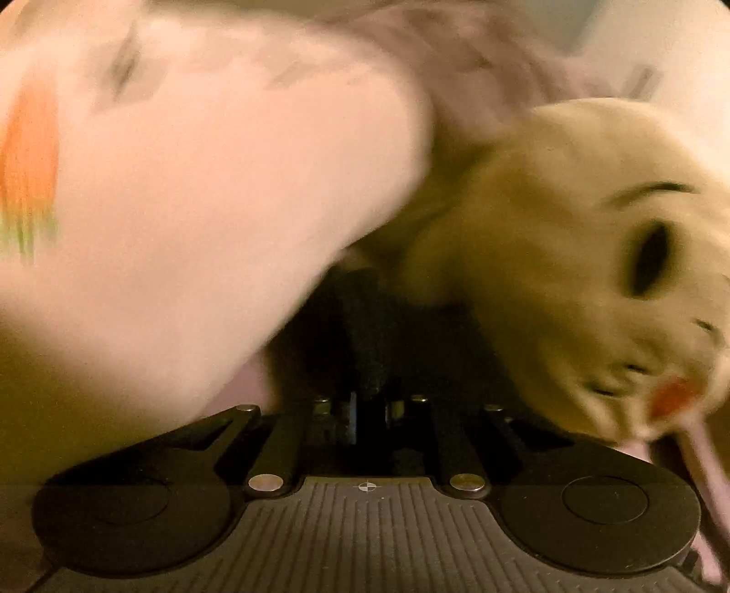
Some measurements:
Report the depth value at point x=326, y=576. Use meters. Leave out the unit.
0.039
What is the distance between the camera and point x=497, y=515, in meters? Leave out the unit.
0.050
How far does point x=568, y=548 lie from the point of view of this shot, in meters? Leave out the unit.
0.037
Between point x=506, y=313 and point x=405, y=251, which is nearer the lens?
point x=506, y=313
